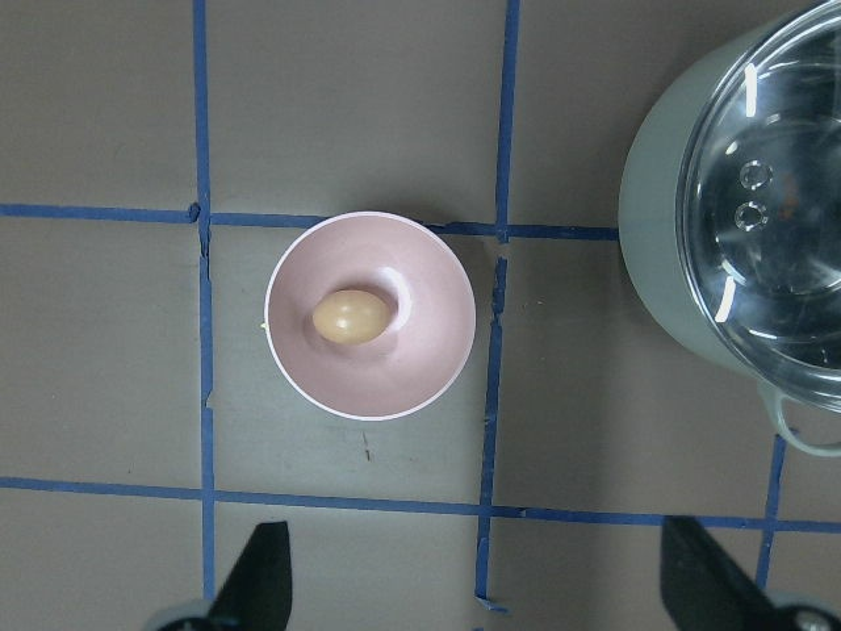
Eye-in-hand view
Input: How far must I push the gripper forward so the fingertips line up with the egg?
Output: 0.305 m
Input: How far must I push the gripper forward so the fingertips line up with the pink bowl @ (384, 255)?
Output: 0.324 m
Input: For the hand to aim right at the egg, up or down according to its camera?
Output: Up
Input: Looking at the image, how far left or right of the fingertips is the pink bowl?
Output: 0.044 m to the left
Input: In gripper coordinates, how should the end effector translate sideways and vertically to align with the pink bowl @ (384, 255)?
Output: 0.044 m to the left, 0.072 m up
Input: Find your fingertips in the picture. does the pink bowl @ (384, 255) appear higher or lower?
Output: Higher
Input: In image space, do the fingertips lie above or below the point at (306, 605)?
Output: Above
